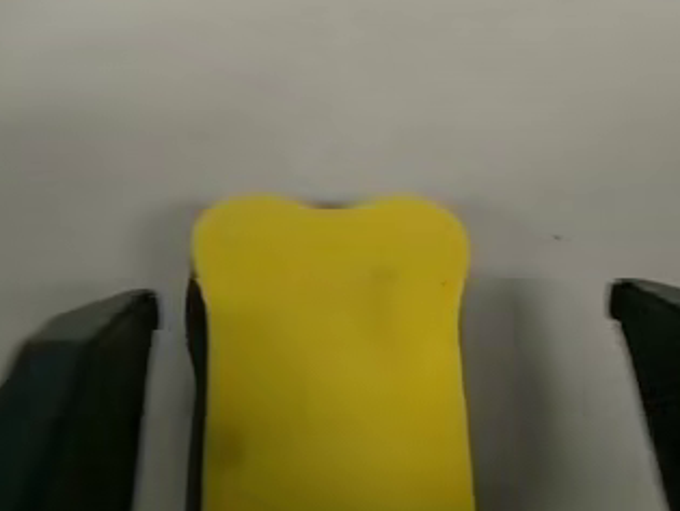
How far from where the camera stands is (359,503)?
93mm

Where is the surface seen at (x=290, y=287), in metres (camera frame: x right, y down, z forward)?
(-0.007, 0.004, 0.113)

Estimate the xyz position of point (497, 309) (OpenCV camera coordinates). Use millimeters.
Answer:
(24, 8, 130)

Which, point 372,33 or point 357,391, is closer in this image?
point 357,391

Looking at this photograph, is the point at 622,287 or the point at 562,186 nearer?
the point at 622,287

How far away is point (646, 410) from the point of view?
0.101m

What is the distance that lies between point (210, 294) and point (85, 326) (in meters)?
0.027

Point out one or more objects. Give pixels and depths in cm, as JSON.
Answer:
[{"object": "yellow eraser", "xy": [329, 460], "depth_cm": 9.5}]

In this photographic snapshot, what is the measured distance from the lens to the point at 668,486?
0.314ft

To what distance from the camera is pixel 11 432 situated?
0.067m

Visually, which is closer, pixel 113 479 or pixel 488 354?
pixel 113 479

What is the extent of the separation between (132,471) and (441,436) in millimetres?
37

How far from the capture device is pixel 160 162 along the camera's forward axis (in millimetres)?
135

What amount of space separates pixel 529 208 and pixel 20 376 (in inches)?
3.51

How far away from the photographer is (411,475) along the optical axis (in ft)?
0.316

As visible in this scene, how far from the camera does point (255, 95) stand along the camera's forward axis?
0.467 ft

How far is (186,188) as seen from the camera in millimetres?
134

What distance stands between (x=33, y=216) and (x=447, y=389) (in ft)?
0.225
